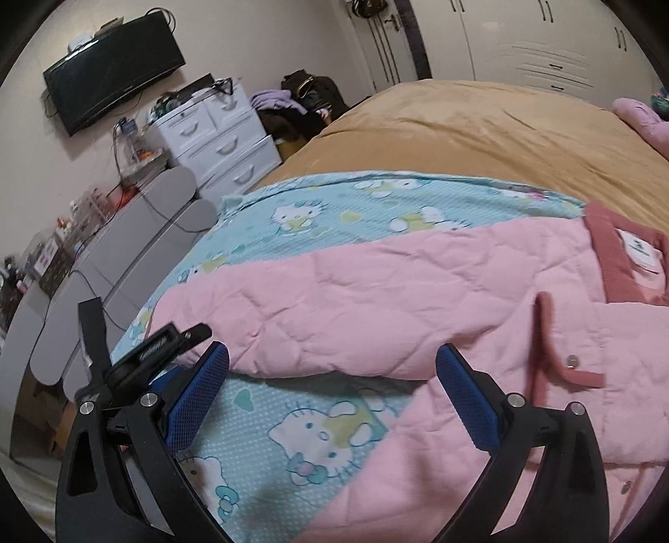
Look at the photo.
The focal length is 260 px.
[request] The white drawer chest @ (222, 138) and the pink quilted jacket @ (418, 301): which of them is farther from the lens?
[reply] white drawer chest
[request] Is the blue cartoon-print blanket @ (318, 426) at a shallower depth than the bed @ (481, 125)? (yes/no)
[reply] yes
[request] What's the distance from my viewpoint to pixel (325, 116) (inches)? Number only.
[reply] 58.2
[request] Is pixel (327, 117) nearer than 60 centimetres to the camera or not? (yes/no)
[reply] no
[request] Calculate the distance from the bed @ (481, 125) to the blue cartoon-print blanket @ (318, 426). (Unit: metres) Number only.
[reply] 0.745
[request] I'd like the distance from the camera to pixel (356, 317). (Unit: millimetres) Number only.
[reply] 218
